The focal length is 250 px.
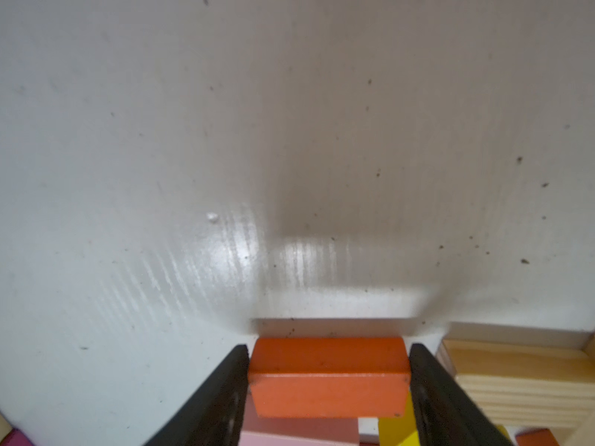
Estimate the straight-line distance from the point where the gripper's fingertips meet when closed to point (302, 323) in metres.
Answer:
0.016

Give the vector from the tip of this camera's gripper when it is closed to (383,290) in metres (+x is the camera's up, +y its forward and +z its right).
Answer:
(0.026, -0.003, 0.021)

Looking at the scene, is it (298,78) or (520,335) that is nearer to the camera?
(298,78)

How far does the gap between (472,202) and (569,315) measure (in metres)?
0.069

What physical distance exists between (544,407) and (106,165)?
17.7 cm

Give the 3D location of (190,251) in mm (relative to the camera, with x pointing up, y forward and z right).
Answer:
(-9, 92, -37)

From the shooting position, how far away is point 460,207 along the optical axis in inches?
2.99

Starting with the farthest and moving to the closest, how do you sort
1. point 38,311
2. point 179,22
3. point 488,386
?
point 38,311 > point 488,386 > point 179,22

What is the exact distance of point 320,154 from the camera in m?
0.074

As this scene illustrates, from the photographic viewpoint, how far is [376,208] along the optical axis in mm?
79

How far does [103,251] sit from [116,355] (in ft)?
0.164

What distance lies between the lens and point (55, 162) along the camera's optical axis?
0.269 ft

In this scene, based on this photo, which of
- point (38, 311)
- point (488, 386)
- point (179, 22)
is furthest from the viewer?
point (38, 311)

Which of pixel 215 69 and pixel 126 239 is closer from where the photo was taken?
pixel 215 69

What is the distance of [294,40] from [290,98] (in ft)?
0.041

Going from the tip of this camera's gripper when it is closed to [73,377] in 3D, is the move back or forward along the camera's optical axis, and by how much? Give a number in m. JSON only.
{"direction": "forward", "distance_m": 0.030}

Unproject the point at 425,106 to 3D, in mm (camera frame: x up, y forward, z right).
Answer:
(30, 65, 36)

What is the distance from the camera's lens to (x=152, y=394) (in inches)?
5.01

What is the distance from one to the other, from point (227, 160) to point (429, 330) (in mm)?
98

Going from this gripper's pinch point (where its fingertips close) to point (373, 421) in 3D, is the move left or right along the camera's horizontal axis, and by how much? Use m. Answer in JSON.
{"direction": "right", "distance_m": 0.028}

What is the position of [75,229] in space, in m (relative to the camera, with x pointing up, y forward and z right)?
(-0.002, 0.092, -0.072)

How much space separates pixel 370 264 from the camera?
3.47 inches

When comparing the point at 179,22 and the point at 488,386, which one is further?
the point at 488,386

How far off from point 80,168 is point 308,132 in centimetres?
6.9

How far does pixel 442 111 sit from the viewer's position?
0.065 m

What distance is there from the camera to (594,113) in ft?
0.197

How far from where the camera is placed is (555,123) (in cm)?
6.2
